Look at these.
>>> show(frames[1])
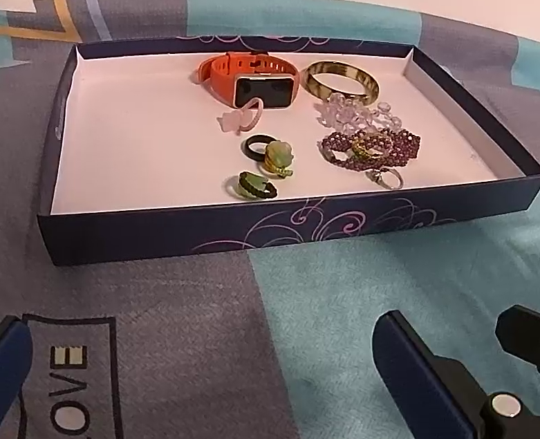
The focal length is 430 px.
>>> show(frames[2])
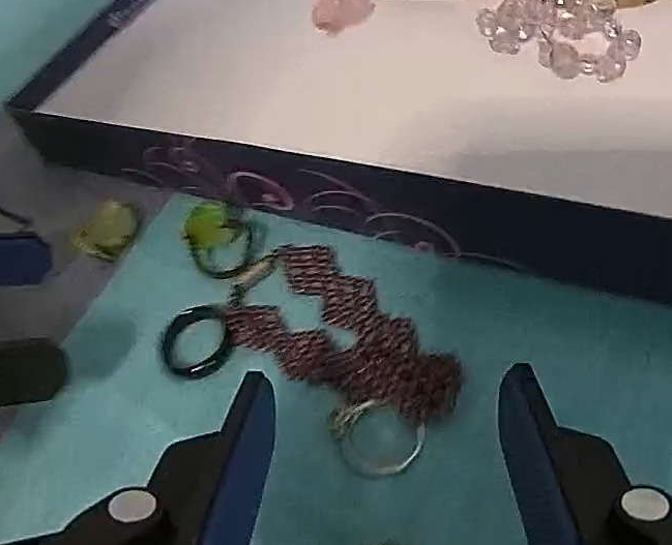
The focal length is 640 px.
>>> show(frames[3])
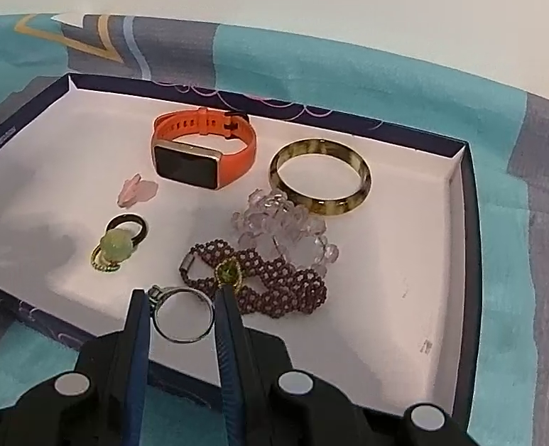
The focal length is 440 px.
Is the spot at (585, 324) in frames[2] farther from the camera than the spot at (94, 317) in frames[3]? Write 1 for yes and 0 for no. 0
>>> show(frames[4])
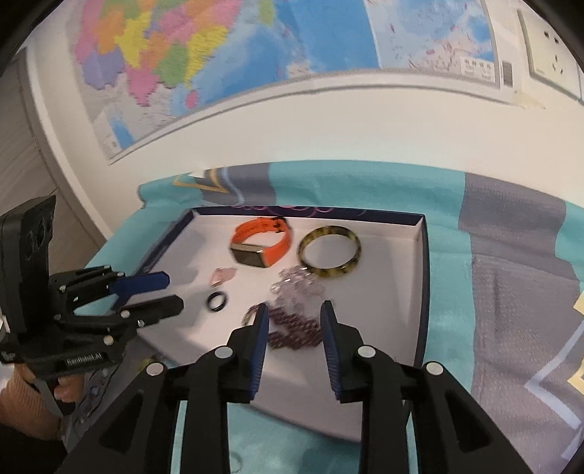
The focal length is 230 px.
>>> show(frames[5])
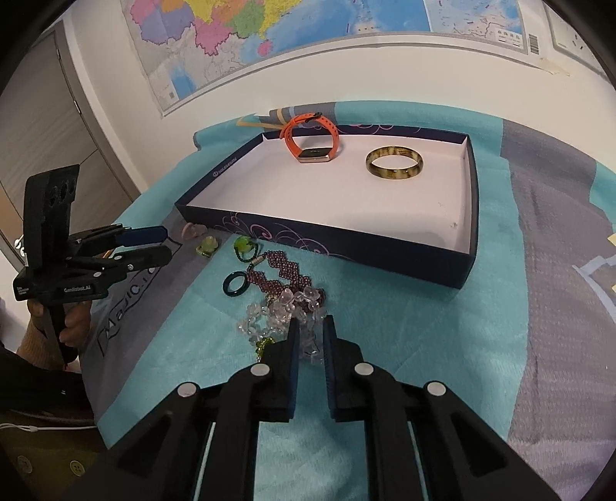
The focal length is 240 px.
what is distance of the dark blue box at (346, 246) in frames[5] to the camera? around 5.9 inches
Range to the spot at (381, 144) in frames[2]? around 7.7 inches
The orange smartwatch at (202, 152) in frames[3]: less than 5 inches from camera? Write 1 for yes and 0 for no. 0
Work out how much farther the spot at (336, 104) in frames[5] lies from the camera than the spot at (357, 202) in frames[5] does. around 4.3 inches
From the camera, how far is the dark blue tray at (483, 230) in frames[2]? around 5.7 inches
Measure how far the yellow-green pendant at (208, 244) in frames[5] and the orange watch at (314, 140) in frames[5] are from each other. around 8.0 inches
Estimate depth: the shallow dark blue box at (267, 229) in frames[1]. around 7.6 inches
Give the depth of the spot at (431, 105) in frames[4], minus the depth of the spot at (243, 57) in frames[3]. -6.0 inches
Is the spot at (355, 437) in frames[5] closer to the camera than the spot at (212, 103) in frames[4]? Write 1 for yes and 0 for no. 1
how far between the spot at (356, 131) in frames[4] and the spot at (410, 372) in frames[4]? around 9.8 inches
